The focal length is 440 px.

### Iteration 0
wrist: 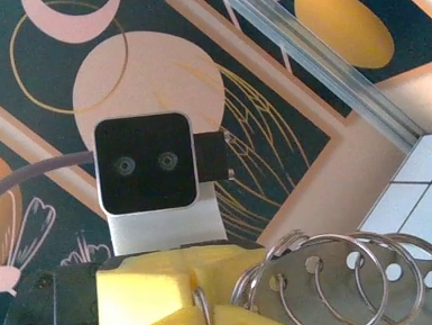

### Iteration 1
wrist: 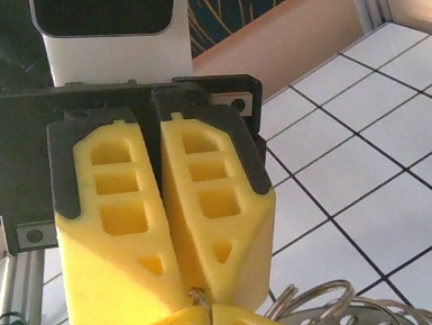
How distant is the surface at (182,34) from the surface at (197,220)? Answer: Best guess: 7.6 cm.
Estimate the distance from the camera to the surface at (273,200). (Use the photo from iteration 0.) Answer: The surface at (273,200) sits about 77.2 cm away.
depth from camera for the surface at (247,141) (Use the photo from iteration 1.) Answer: Depth: 13.2 cm.
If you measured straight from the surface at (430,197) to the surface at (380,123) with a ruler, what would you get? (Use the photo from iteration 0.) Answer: Somewhere around 21.2 cm.
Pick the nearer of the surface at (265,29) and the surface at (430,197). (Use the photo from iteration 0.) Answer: Pretty sure it's the surface at (430,197).
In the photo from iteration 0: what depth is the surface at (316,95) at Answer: Roughly 79.3 cm.
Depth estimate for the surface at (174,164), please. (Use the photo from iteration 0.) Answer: Around 19.3 cm.
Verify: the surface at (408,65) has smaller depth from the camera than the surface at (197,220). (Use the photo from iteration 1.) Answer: No.
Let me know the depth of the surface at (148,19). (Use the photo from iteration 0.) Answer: Depth: 74.5 cm.
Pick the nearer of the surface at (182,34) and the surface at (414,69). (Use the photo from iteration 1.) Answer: The surface at (182,34) is closer.
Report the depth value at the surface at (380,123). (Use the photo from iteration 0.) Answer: About 80.0 cm.
